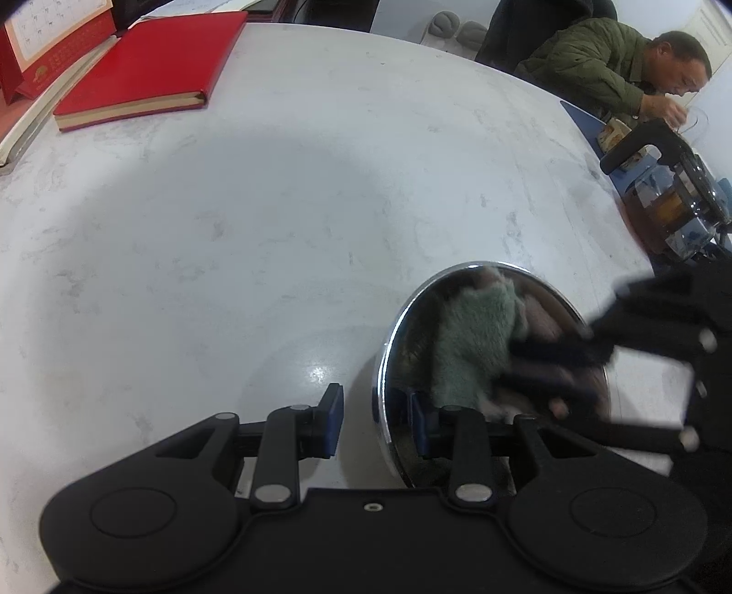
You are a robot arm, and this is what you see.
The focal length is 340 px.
Am I right that the surface at [115, 288] is closer to the camera than the red book at [141, 77], or not?
(1) No
(2) Yes
(2)

What's the as-the-crow-flies distance from the red book at [141, 77] to the surface at [115, 288]?
(1) 24 cm
(2) 41 cm
(3) 14 cm
(4) 70 cm
(1)

how far away is the surface at [282, 54] from the camera in this shot
(1) 85 cm
(2) 51 cm
(3) 30 cm
(4) 143 cm
(3)

How do the fuzzy cloth at [471, 338] and the white marble table at [274, 205] compare, which is closer to the camera?
(1) the fuzzy cloth
(2) the white marble table
(1)

